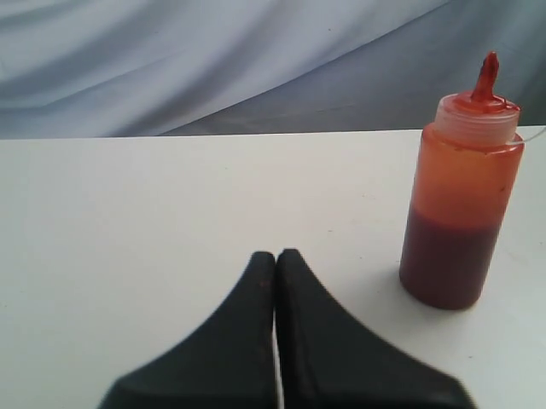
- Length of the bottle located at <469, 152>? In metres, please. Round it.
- Roughly 0.20m.
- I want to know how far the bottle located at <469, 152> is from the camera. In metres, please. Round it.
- Around 0.29m.
